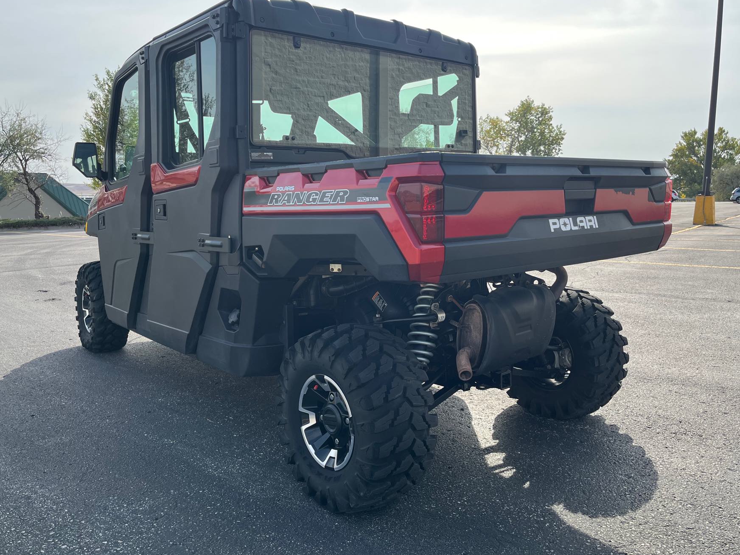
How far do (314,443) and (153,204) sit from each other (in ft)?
7.15

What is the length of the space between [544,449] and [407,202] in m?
1.96

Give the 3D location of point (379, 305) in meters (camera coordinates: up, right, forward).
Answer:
(-0.15, 0.05, 3.46)

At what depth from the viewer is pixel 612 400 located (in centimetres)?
456

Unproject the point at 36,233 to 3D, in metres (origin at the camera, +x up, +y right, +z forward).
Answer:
(1.90, -14.28, 27.85)

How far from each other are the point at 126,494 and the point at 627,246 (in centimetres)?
301

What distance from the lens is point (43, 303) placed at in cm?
896

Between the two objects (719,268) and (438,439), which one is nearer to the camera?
(438,439)

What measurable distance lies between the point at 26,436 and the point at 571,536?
3346mm

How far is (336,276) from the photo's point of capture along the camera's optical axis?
11.6 feet

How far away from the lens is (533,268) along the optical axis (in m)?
3.05

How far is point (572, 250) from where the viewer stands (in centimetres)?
328

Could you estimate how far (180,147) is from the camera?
4.29m

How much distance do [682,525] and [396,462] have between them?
1.32m

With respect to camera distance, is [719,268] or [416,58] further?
[719,268]

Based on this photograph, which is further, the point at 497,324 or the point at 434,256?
the point at 497,324

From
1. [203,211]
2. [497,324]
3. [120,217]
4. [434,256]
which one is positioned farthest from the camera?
[120,217]

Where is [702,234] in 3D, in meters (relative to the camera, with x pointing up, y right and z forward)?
(1.23, 9.61, 18.47)

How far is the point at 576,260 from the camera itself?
3.36 metres

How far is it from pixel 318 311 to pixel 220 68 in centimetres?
150

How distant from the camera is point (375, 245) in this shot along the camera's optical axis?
2.73 meters

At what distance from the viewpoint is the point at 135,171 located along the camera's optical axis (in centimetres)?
472

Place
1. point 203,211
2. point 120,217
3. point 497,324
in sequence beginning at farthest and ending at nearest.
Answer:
point 120,217
point 203,211
point 497,324
